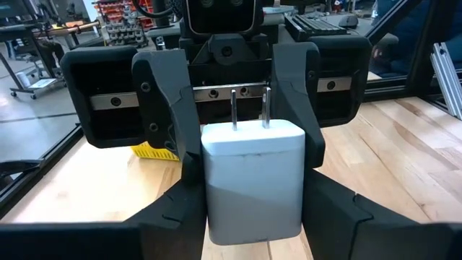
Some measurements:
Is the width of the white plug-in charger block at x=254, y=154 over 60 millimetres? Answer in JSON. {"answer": false}
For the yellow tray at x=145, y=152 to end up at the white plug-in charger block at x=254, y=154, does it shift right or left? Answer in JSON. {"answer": "right"}
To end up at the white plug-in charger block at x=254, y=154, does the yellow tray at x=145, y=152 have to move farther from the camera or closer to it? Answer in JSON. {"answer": "closer"}
